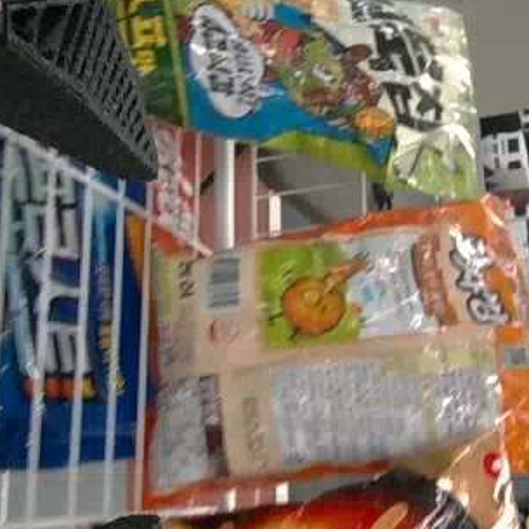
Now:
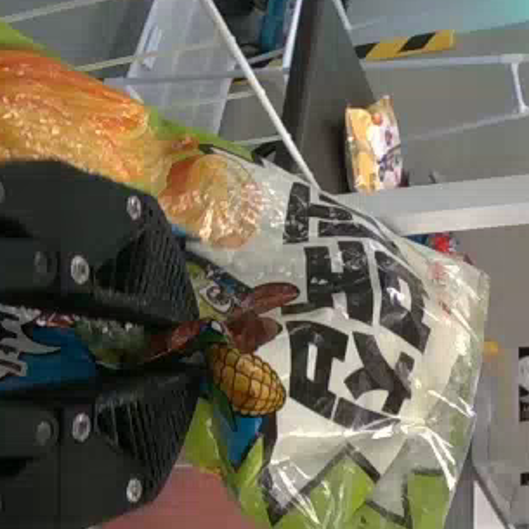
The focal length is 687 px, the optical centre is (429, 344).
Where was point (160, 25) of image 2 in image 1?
out of view
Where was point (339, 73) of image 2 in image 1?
out of view
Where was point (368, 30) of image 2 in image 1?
out of view
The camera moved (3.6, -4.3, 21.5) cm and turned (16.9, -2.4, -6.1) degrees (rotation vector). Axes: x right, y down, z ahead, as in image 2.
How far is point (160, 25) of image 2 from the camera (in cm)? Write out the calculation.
In image 1: out of view, so can't triangulate
Depth: about 177.9 cm
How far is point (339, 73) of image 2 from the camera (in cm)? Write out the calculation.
In image 1: out of view, so can't triangulate
Depth: about 116.2 cm
